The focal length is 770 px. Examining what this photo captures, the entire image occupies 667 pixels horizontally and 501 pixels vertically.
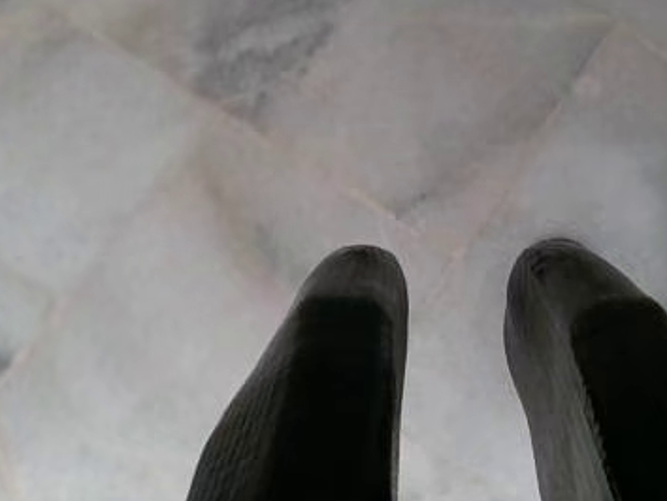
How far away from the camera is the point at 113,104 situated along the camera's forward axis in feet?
2.373

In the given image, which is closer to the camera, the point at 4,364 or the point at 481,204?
the point at 481,204

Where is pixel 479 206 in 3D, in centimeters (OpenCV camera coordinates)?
(12.8, -3.9, 65.9)

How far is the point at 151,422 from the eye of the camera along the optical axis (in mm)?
730

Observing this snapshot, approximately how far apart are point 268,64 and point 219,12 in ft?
0.223

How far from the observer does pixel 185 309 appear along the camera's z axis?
717 mm

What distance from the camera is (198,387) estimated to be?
28.32 inches

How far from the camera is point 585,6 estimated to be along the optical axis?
2.086 feet

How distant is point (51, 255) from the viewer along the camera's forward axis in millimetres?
741

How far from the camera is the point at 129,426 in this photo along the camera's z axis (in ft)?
2.411

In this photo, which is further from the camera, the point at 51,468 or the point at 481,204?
the point at 51,468

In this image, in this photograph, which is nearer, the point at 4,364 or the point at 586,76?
the point at 586,76

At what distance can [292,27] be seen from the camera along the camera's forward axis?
2.256ft

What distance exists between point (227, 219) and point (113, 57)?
0.612ft

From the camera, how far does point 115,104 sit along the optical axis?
0.723 metres

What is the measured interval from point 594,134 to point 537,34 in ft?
0.329

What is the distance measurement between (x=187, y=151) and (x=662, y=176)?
1.387ft

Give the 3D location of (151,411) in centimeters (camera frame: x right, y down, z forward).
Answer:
(-16.6, 14.8, 73.0)

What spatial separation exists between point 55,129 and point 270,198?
21.8 cm

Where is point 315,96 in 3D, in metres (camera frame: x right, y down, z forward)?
(-0.015, -0.138, 0.685)

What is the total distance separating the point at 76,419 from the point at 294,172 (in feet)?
1.022
